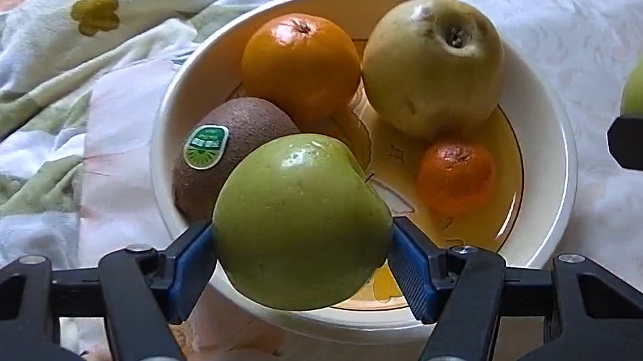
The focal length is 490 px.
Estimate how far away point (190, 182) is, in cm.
18.8
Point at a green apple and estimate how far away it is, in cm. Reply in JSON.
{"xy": [300, 226], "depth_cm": 11.9}
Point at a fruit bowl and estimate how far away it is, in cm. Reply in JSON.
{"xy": [522, 223], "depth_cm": 19.9}
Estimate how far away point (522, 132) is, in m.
0.230
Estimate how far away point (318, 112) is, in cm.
23.2
